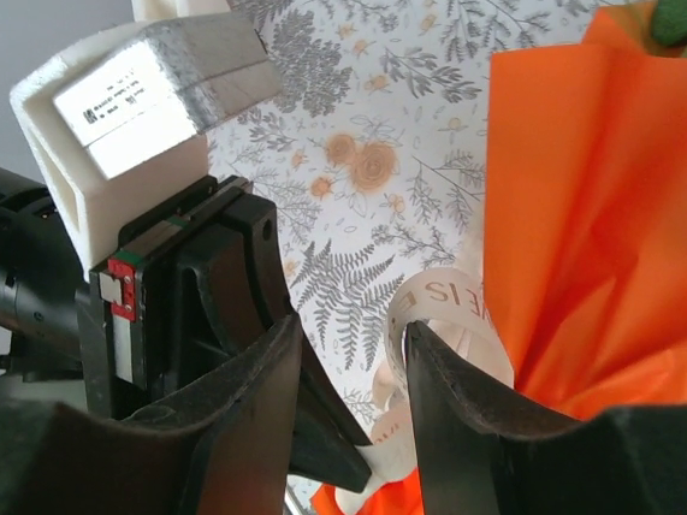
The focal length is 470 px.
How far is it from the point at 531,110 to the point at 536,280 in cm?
9.3

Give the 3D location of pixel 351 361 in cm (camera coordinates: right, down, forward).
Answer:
(0.7, 8.6, 38.9)

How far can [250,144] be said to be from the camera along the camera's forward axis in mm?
507

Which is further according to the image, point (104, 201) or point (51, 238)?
point (51, 238)

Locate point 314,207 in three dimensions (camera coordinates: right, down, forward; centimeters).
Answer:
(-2.6, -4.6, 44.1)

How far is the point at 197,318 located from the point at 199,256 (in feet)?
0.085

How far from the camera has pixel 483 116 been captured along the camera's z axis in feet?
1.177

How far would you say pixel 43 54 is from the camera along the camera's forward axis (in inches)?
23.62

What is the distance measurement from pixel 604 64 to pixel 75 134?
25.8 centimetres

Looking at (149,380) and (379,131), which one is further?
(379,131)

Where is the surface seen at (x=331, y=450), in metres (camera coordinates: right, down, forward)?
(-0.005, 0.075, 0.181)

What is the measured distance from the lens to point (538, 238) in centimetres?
25.6

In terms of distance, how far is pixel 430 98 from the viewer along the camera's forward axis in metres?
0.389

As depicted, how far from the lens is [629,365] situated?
8.83 inches

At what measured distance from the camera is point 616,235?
0.841ft

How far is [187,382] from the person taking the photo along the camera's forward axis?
0.537 ft

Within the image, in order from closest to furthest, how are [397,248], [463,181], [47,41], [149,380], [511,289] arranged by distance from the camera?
[149,380] < [511,289] < [463,181] < [397,248] < [47,41]

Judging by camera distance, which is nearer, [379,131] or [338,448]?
[338,448]

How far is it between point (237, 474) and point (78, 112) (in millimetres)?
95

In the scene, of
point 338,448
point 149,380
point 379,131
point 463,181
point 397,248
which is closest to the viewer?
point 149,380

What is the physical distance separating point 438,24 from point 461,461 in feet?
1.322

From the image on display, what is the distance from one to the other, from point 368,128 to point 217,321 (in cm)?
31.2

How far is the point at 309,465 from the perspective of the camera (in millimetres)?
188
